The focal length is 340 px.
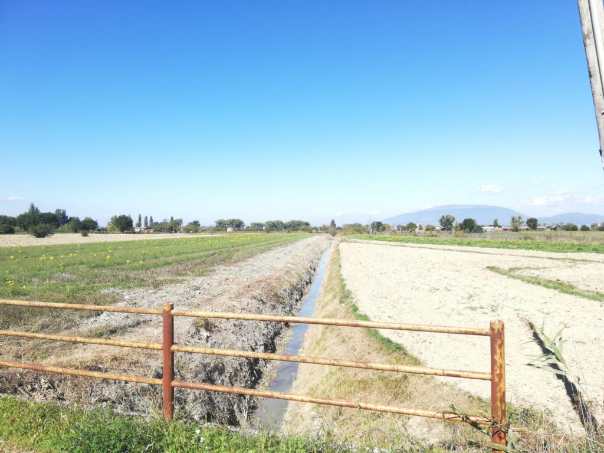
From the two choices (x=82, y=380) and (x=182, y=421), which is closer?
(x=182, y=421)

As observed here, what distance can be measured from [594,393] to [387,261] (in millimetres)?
24287

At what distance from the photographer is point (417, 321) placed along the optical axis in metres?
10.7

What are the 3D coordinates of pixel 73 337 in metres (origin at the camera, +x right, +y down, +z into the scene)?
(-2.90, 1.41, 4.36)

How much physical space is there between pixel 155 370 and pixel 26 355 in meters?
2.68

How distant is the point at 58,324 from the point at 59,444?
690cm

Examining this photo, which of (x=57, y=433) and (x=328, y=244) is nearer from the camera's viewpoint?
(x=57, y=433)

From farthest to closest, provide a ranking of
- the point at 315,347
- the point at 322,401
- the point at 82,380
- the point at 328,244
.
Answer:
1. the point at 328,244
2. the point at 315,347
3. the point at 82,380
4. the point at 322,401

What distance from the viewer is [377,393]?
6.70 meters

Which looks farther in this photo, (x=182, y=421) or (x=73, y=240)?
(x=73, y=240)

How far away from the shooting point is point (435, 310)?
11953mm

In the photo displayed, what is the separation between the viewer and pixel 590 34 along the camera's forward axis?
10.8 feet

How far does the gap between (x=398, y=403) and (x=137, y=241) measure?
53.1 meters

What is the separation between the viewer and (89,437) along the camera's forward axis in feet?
11.2

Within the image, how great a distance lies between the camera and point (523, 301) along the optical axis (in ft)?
42.9

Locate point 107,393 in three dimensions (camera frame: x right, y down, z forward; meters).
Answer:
(-3.33, 2.85, 5.86)

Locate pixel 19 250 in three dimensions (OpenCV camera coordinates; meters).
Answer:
(-24.86, 2.10, 30.23)

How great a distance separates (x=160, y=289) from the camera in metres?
14.5

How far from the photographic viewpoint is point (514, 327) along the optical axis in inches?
389

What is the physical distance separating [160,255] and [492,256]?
3034 cm

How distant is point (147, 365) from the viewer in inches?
279

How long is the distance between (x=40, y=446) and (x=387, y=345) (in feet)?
23.7

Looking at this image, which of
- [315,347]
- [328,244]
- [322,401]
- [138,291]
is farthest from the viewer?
[328,244]
